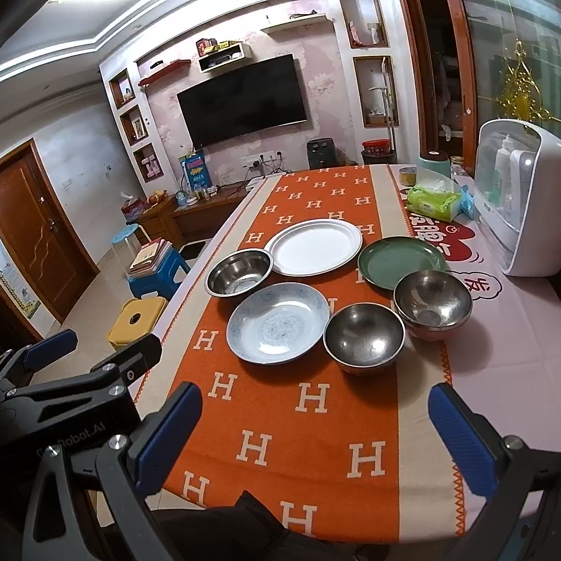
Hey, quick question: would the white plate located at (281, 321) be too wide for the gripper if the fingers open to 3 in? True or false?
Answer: true
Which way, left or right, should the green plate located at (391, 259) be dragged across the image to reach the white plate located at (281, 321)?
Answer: left
